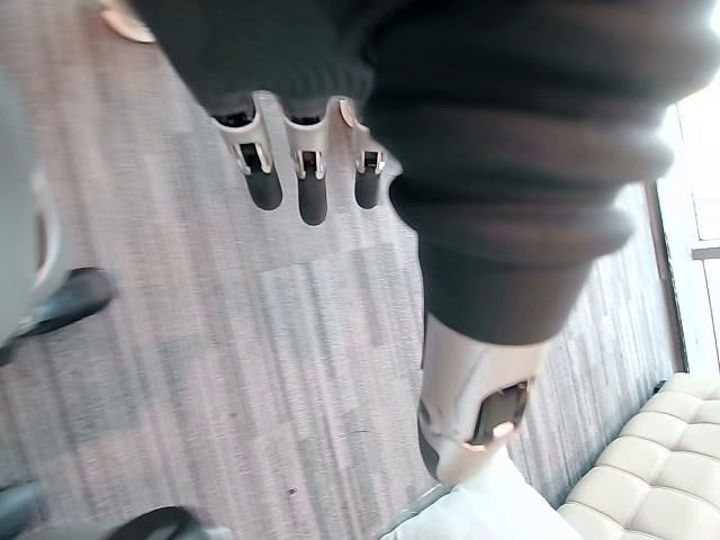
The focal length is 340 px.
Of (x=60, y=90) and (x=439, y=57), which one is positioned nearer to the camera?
(x=439, y=57)

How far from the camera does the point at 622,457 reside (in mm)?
1179

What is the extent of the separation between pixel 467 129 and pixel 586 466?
1.55 m

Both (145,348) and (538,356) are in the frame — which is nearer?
(538,356)

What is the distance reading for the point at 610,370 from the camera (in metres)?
1.33

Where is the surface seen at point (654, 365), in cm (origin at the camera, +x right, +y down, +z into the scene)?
(130.5, 39.4, 157.0)

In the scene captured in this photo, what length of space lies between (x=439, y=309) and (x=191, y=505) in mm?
651

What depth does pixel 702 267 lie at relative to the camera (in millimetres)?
1893

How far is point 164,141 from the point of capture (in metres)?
0.54

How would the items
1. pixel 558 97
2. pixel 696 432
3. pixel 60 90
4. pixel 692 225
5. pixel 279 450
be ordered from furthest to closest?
pixel 692 225 → pixel 696 432 → pixel 279 450 → pixel 60 90 → pixel 558 97

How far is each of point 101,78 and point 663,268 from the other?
2.22 metres

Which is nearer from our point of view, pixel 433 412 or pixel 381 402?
pixel 433 412

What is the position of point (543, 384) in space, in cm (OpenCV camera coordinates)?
(55.7, 33.6, 109.5)

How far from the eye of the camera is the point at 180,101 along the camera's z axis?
0.56 metres

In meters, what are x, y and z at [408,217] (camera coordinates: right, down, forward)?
(0.008, -0.012, 0.067)

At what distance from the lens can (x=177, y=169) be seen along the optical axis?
548mm

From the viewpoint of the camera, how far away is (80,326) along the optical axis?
1.558 ft

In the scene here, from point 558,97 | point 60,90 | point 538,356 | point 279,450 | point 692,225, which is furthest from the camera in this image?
point 692,225

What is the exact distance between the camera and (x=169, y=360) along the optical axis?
1.738 ft

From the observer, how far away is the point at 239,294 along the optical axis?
59.1cm

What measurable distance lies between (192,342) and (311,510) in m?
0.39

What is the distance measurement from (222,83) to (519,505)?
98.0 centimetres

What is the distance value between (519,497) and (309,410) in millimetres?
559
